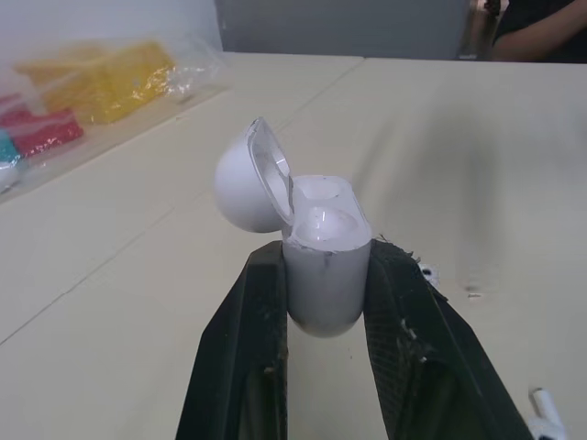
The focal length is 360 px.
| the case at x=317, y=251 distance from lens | 7.4 centimeters |
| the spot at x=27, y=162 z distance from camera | 37.3 centimeters |
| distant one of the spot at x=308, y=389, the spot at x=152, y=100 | The spot at x=152, y=100 |
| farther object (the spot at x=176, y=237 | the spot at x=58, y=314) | The spot at x=176, y=237 |
